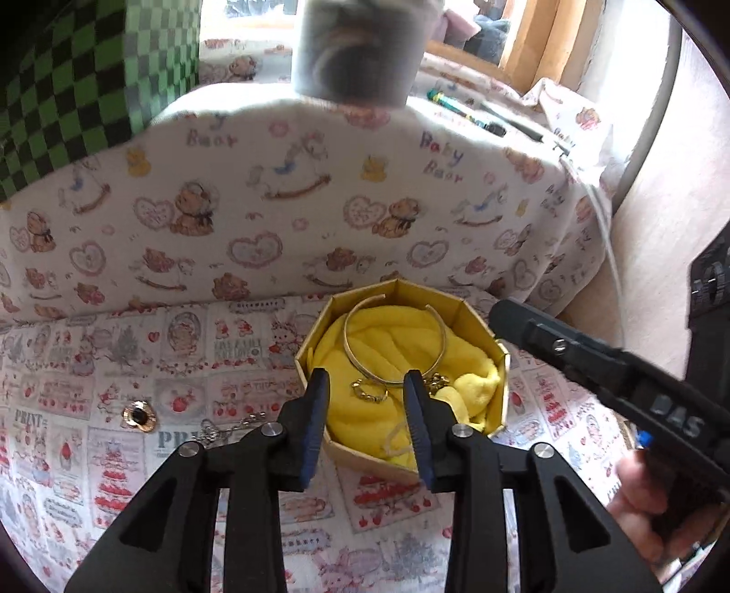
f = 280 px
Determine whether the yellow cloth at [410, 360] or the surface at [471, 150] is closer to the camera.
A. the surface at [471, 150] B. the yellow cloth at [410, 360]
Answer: A
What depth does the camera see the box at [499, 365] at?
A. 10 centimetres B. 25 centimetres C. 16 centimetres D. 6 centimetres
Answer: C
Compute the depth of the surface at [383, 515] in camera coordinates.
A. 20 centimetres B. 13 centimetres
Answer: B
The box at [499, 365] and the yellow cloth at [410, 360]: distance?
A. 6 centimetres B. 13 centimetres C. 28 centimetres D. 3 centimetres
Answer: A
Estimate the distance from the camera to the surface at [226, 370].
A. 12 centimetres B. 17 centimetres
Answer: B
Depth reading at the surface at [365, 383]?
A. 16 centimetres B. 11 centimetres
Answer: A
